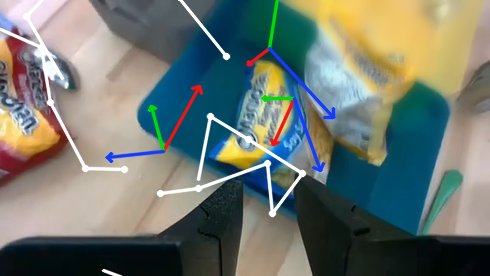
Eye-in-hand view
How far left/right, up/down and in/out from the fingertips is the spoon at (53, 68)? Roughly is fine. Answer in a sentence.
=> In the tool frame, the spoon at (53, 68) is offset from the fingertips by 0.21 metres left, 0.04 metres up and 0.17 metres forward.
